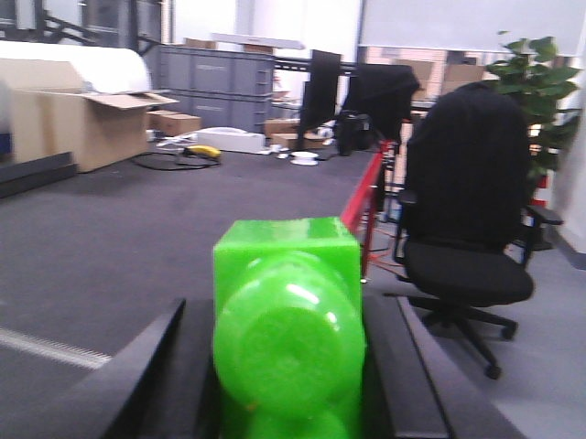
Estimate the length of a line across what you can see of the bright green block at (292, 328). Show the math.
True span ~ 2.9 cm
Edge pixels: (215, 328), (362, 328)
Apparent span = 362 - 215 = 147 px
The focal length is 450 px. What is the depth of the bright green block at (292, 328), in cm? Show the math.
Distance from the camera = focal length * true span / apparent span = 450 * 2.9 / 147 = 8.9 cm
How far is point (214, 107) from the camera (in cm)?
239.3
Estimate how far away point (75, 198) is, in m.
1.258
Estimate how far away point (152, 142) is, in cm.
207.0
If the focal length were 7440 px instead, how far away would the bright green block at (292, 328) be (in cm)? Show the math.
Distance from the camera = focal length * true span / apparent span = 7440 * 2.9 / 147 = 146.8 cm
